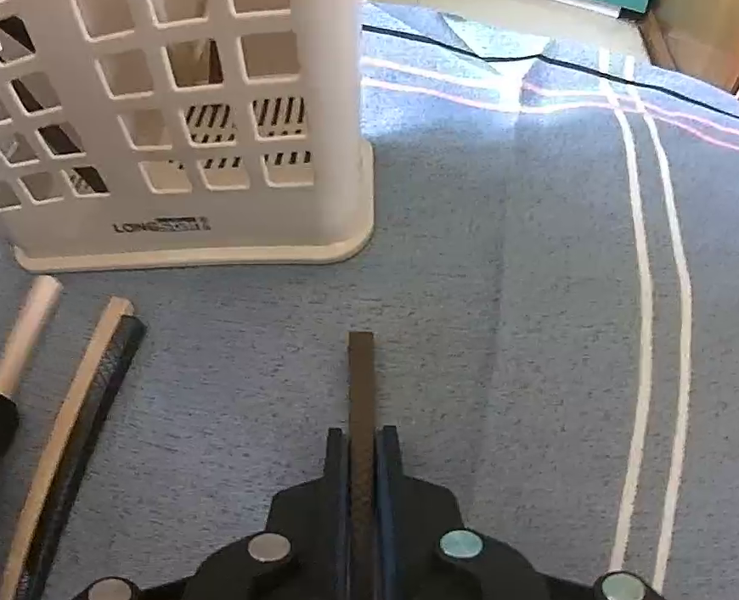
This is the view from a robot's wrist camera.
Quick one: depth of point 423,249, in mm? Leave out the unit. 160
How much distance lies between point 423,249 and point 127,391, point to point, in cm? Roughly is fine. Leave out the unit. 10
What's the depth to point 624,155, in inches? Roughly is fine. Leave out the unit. 7
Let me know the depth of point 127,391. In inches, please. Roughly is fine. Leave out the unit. 5
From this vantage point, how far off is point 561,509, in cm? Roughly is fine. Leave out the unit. 11
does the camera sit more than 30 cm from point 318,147 no
